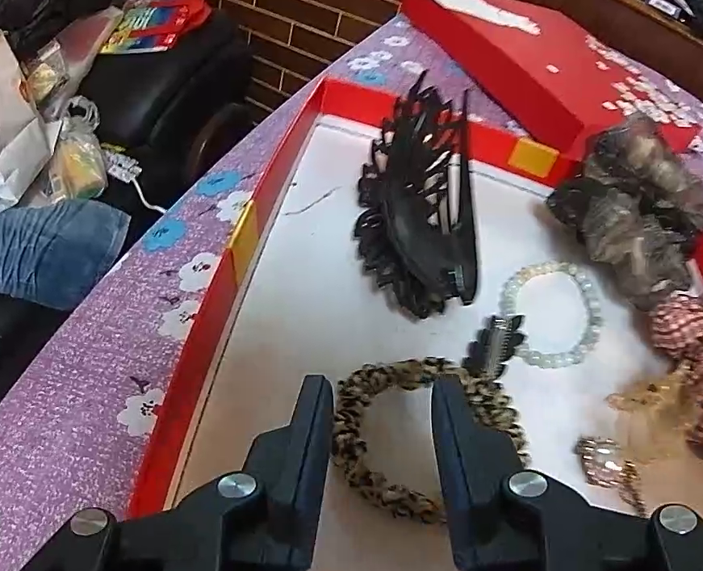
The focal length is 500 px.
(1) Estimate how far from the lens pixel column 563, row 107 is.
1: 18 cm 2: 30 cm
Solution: 2
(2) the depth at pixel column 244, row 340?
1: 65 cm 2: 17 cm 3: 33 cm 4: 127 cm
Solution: 2
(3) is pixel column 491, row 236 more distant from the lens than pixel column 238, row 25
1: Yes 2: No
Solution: 2
